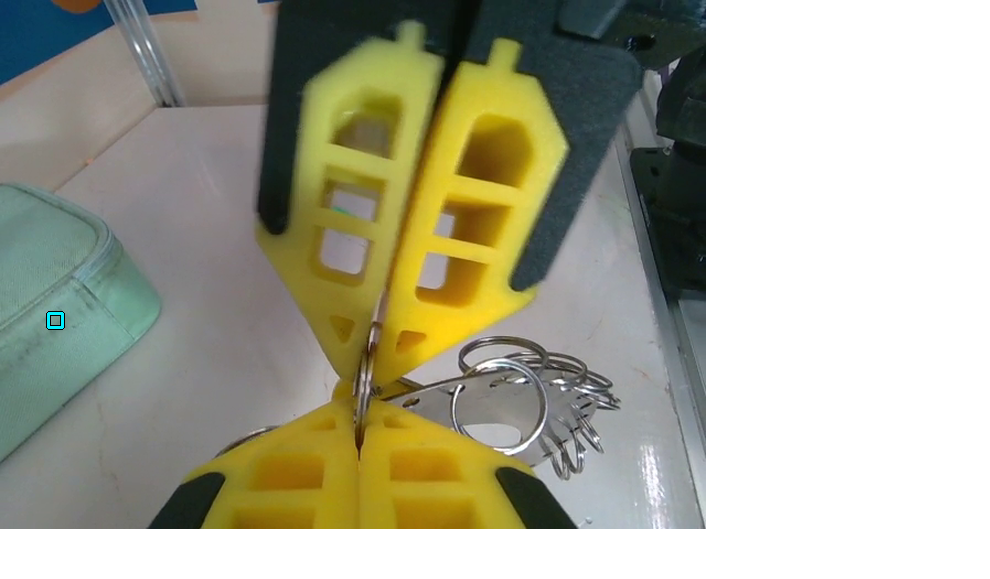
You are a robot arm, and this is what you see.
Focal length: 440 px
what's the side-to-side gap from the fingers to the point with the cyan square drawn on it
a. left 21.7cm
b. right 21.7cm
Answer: a. left 21.7cm
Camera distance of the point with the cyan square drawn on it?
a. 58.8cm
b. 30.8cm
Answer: b. 30.8cm
